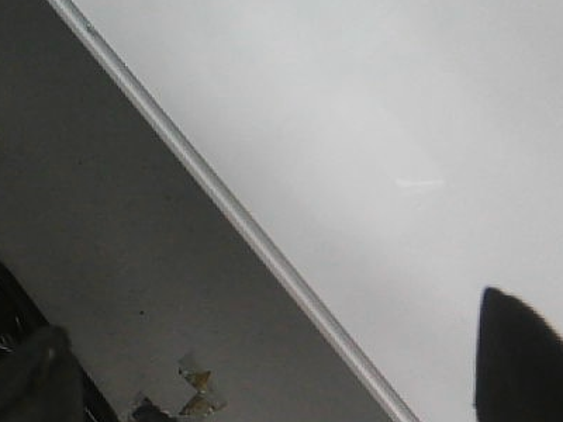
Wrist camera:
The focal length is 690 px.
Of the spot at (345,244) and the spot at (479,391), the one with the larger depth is the spot at (345,244).
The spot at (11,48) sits one thousand forty millimetres from the camera.
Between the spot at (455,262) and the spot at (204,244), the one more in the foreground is the spot at (455,262).
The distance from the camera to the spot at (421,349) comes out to four hundred five millimetres.
